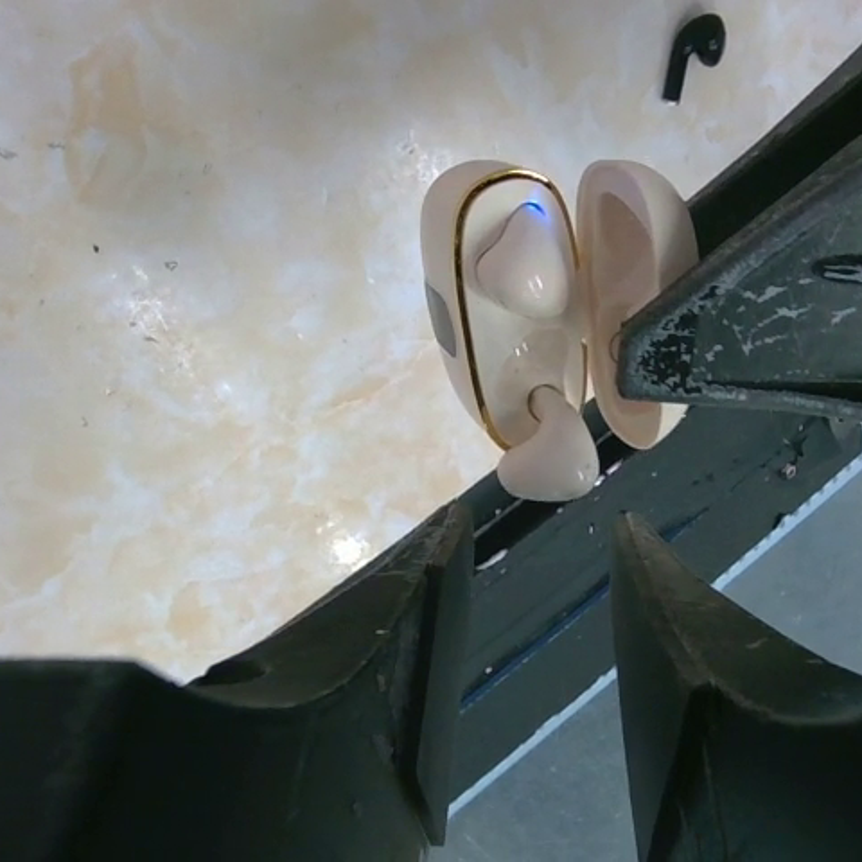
[request] left or right to line up w/ the black earbud? Reply in plain English.
[reply] I'd say right.
[request] Quick check: fingertips to the black earbud, along the approach axis, how far, in inches? Reply in plain English.
[reply] Roughly 7.9 inches.
[request] What is the Euclidean distance from the gripper fingertips to the small cream rounded charging case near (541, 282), in inches? Reply in plain English.
[reply] roughly 1.9 inches
